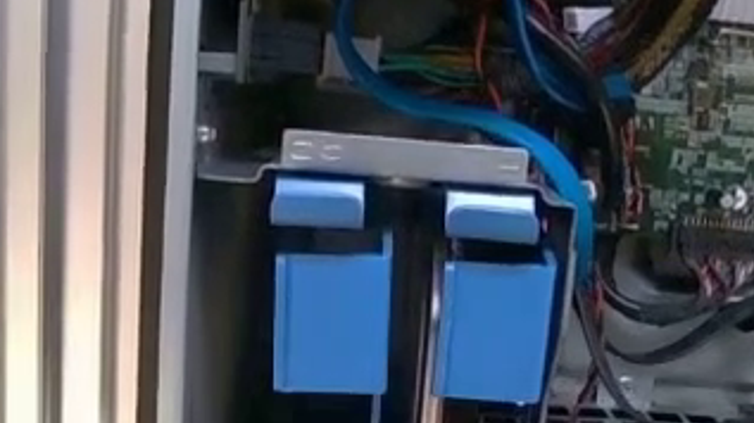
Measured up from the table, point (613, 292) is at 29 millimetres.
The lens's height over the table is 329 millimetres.
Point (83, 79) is 0 millimetres above the table.
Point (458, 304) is 161 millimetres above the table.
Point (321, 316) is 161 millimetres above the table.
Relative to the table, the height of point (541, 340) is 161 millimetres.
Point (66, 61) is 0 millimetres above the table.
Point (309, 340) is 161 millimetres above the table.
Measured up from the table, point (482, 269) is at 161 millimetres.
